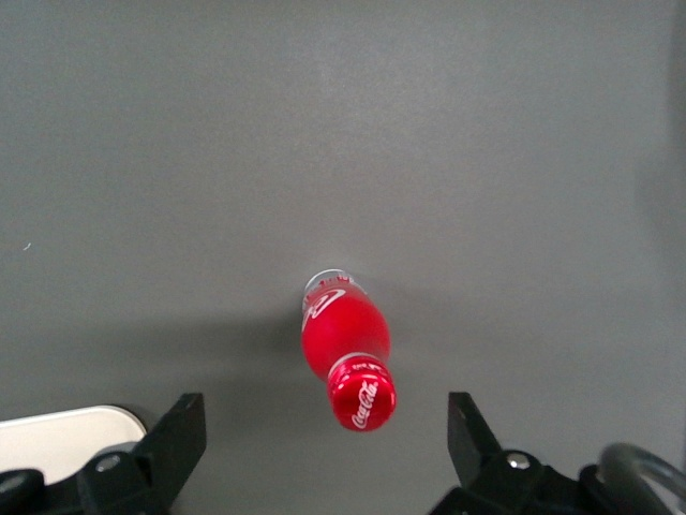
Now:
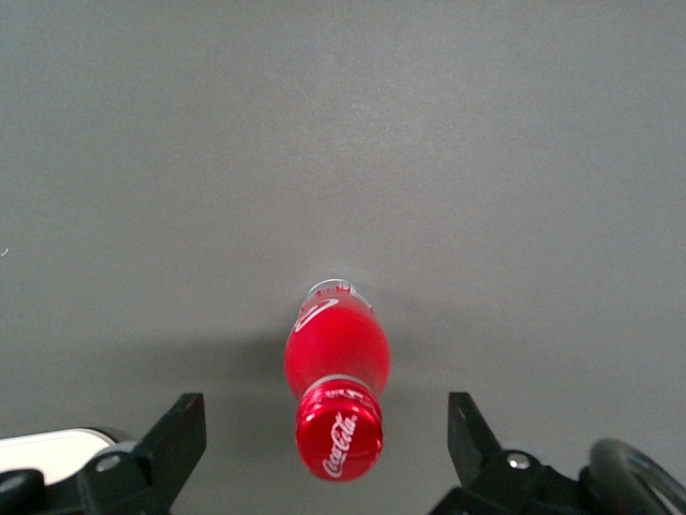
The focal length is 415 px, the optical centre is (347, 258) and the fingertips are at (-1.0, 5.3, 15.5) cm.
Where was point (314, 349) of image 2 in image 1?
[332, 332]
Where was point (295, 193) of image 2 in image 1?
[297, 192]
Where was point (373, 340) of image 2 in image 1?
[378, 325]
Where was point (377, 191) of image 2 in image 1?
[371, 191]
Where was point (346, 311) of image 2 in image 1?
[354, 301]
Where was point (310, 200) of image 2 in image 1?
[310, 198]
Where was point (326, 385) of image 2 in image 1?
[349, 361]
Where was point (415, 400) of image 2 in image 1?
[405, 374]
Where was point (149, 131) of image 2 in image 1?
[162, 135]
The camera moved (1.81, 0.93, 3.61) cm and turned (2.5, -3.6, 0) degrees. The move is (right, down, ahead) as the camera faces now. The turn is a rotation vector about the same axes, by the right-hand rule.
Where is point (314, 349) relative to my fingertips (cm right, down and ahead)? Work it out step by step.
Same point in image 1: (332, 332)
Lens distortion: small
Without the rotation = (332, 332) rotated by (-2.5, 3.6, 0) degrees = (358, 351)
Disparity in x = 358 - 314 = 44 px
Pixels from centre = 358 - 347 = 11 px
Depth = (focal length * move right - pixels from centre * move ahead) / disparity = (415 * 1.81 - 11 * 3.61) / 44 = (751.15 - 39.71) / 44 = 711.44 / 44 = 16.2 cm
Right of the camera = (x - centre x) * depth / focal length = (314 - 347) * 16.2 / 415 = -1.3 cm
Down from the camera = (y - centre y) * depth / focal length = (349 - 258) * 16.2 / 415 = 3.6 cm
Offset = (right, down, depth) - fingertips = (-1.3, 3.6, 16.2) - (-1.0, 5.3, 15.5) = (-0.3, -1.7, 0.7) cm
Between the fingers? maybe
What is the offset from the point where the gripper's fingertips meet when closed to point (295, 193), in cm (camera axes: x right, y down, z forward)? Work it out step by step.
Same point in image 1: (297, 192)
Lens distortion: small
Without the rotation = (297, 192) rotated by (-2.5, 3.6, 0) degrees = (324, 211)
Disparity in x = 324 - 295 = 29 px
Pixels from centre = 324 - 347 = -23 px
Depth = (focal length * move right - pixels from centre * move ahead) / disparity = (415 * 1.81 - (-23) * 3.61) / 29 = (751.15 - (-83.03)) / 29 = 834.18 / 29 = 28.8 cm
Right of the camera = (x - centre x) * depth / focal length = (295 - 347) * 28.8 / 415 = -3.6 cm
Down from the camera = (y - centre y) * depth / focal length = (193 - 258) * 28.8 / 415 = -4.5 cm
Offset = (right, down, depth) - fingertips = (-3.6, -4.5, 28.8) - (-1.0, 5.3, 15.5) = (-2.6, -9.8, 13.3) cm
Between the fingers? no
